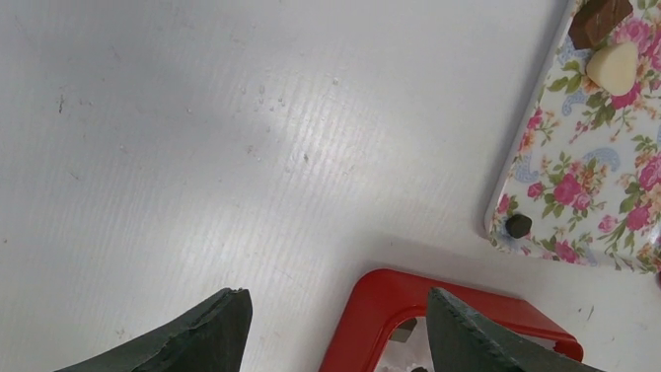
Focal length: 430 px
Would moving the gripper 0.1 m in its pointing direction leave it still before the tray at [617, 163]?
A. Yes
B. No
A. Yes
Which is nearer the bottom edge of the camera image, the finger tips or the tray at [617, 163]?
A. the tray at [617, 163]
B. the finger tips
B. the finger tips
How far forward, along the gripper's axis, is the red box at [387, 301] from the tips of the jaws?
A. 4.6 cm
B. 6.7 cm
B. 6.7 cm
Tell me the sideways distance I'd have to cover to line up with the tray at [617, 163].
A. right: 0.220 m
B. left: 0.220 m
A. right: 0.220 m
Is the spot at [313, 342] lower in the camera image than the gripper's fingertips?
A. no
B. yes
B. yes
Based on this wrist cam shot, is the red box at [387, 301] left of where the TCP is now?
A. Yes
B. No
B. No
